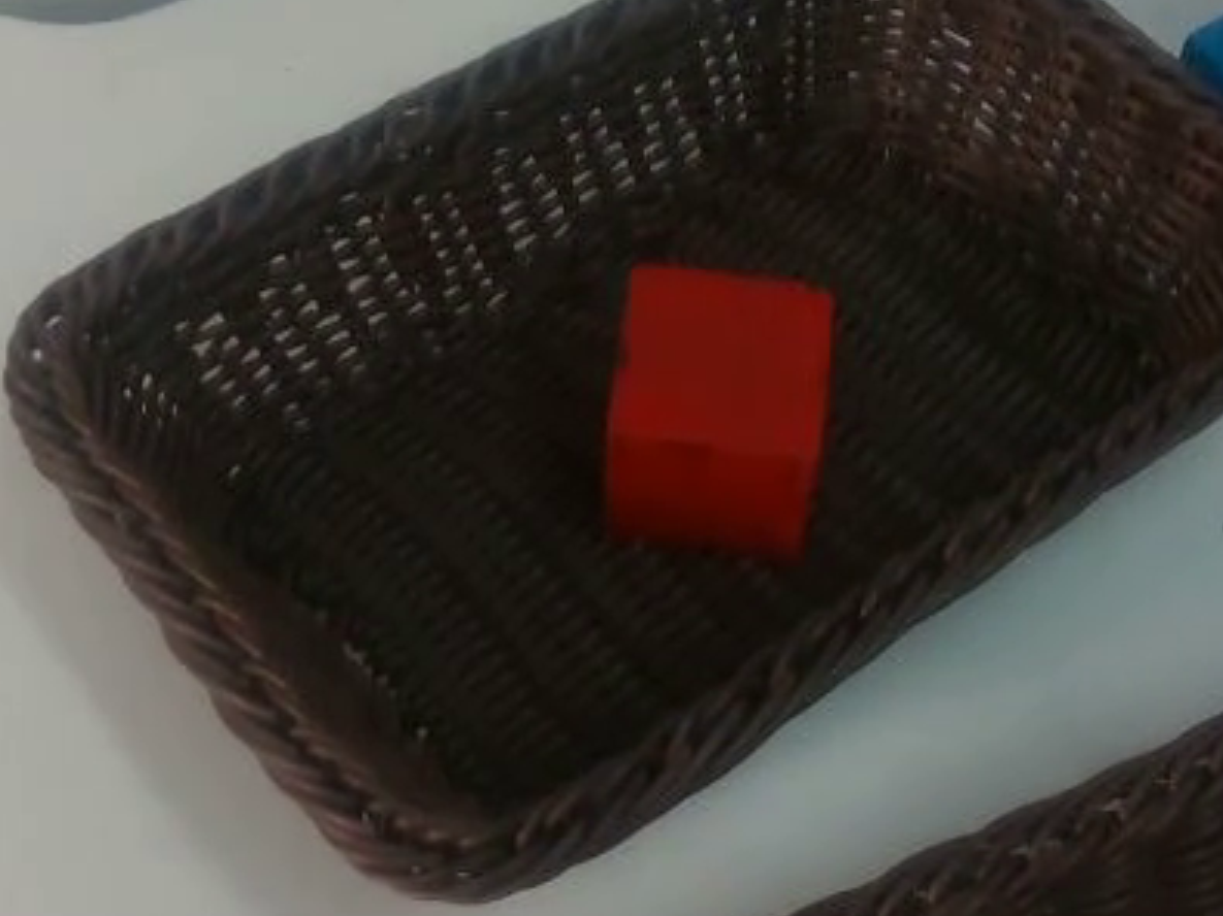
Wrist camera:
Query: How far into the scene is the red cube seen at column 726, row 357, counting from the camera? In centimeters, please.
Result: about 44.2 cm
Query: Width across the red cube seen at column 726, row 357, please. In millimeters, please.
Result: about 48 mm
